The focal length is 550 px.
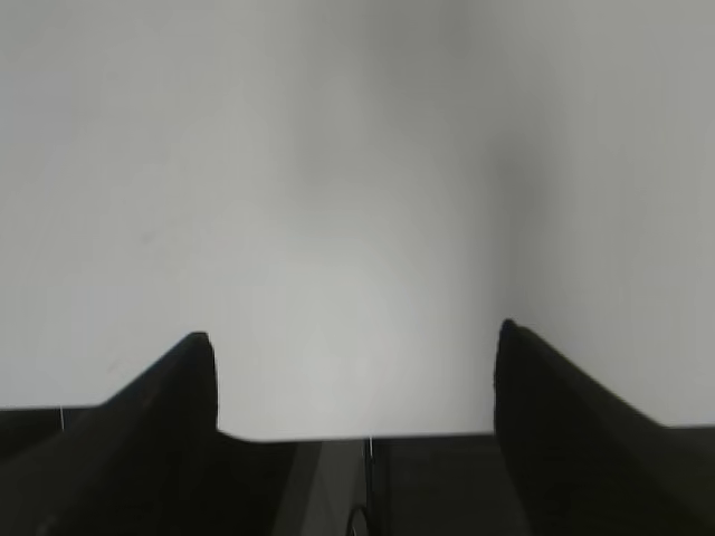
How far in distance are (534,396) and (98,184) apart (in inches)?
11.04

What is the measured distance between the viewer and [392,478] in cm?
31.8

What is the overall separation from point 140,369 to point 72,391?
0.042 m

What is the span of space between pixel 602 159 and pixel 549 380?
23.4 cm

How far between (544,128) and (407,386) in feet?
0.528

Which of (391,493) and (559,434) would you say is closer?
(559,434)

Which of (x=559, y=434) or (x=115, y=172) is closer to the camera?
(x=559, y=434)

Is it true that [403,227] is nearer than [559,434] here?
No

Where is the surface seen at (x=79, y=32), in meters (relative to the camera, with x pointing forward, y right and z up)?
(0.302, -0.153, 0.118)

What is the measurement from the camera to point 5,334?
0.317 metres

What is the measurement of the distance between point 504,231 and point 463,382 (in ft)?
0.288

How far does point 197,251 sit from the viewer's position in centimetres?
30.9

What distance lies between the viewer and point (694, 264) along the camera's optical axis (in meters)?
0.299

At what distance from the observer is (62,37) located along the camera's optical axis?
303 millimetres

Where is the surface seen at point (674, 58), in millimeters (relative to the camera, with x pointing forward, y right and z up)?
(291, 165, 100)

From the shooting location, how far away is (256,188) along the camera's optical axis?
0.305m

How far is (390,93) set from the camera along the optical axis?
0.298 m

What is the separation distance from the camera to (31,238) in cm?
31.2

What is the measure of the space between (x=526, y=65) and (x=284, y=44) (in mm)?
131

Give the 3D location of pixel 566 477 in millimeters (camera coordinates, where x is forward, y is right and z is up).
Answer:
(87, 33, -36)

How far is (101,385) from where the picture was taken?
31.8 centimetres
